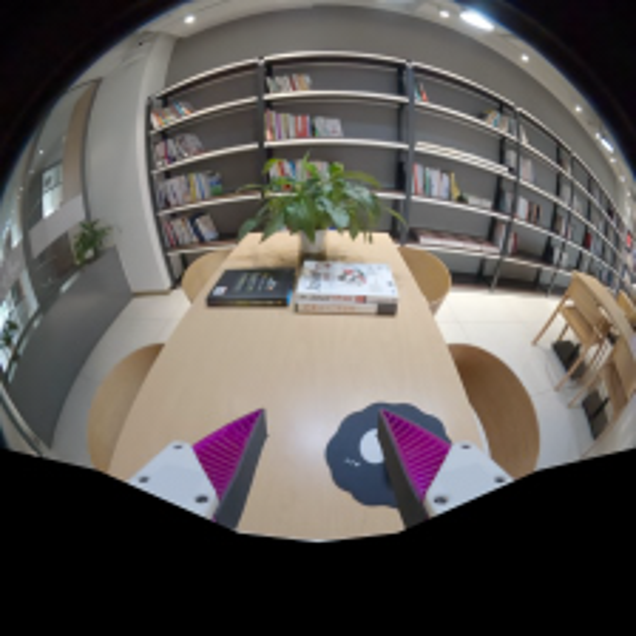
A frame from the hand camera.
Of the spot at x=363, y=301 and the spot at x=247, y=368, the spot at x=247, y=368 is lower.
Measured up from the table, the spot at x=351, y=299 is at 0.04 meters.
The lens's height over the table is 0.39 meters.
